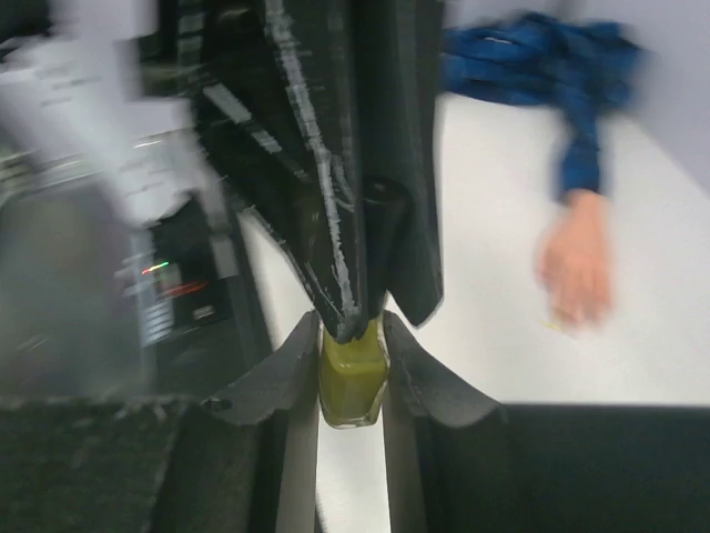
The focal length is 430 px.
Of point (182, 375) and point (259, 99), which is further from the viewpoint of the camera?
point (182, 375)

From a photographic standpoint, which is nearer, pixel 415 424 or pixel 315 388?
pixel 415 424

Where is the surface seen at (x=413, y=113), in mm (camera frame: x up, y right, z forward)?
(34, 12, 93)

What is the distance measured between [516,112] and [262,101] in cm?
77.9

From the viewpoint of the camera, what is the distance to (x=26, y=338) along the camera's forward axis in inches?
22.86

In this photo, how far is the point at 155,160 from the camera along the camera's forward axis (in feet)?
1.544

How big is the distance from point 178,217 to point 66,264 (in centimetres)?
25.6

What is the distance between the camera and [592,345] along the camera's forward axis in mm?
556

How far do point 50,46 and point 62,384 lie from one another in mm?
398

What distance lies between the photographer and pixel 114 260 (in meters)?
0.641

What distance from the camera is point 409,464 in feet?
0.230

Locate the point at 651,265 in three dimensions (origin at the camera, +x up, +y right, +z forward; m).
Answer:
(0.008, 0.421, 0.611)

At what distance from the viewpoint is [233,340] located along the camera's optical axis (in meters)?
0.570

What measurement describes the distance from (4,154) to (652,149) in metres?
1.081

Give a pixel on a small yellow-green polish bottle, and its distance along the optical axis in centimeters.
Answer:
[354,386], 11.0 centimeters

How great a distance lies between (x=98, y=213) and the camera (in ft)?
2.260

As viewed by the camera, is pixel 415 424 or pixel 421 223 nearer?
pixel 415 424

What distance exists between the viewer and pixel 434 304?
0.336ft
